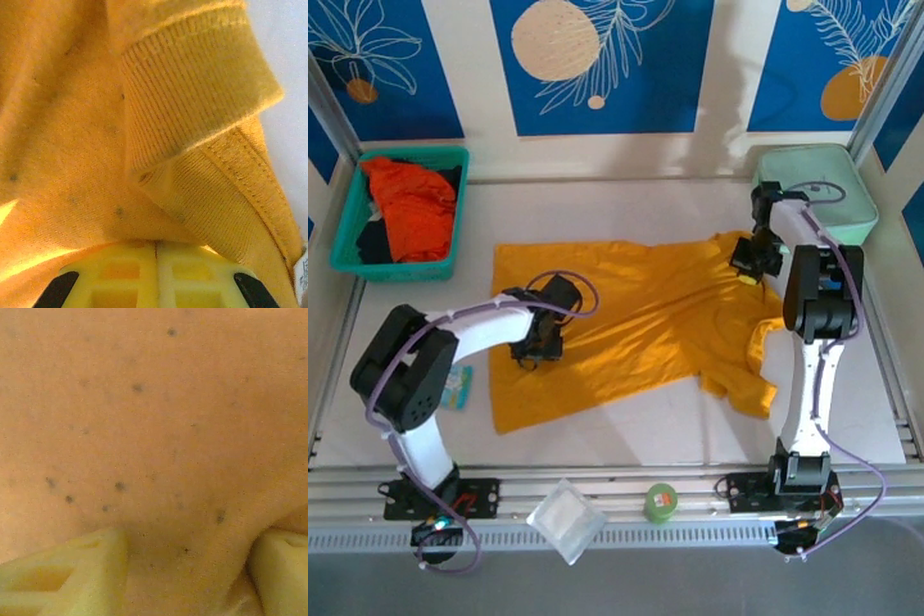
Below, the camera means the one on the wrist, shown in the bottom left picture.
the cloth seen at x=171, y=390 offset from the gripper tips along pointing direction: 9 millimeters
